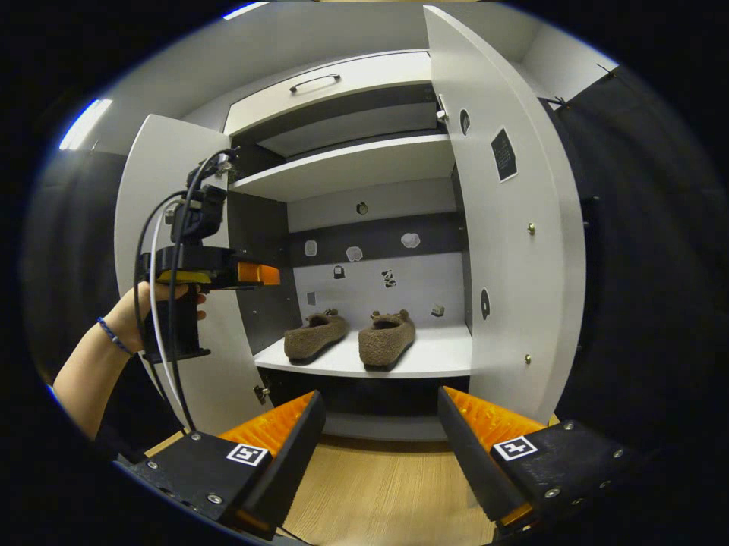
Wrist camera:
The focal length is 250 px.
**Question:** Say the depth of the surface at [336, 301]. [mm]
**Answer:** 744 mm.

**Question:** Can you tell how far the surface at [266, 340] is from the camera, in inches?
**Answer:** 23.9 in.

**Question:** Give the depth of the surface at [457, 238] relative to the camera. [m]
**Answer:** 0.628 m.

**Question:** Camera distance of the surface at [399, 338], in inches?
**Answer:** 17.8 in.

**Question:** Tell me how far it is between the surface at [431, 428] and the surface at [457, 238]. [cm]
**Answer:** 57.2 cm.

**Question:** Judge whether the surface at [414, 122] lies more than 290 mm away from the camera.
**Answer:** Yes.

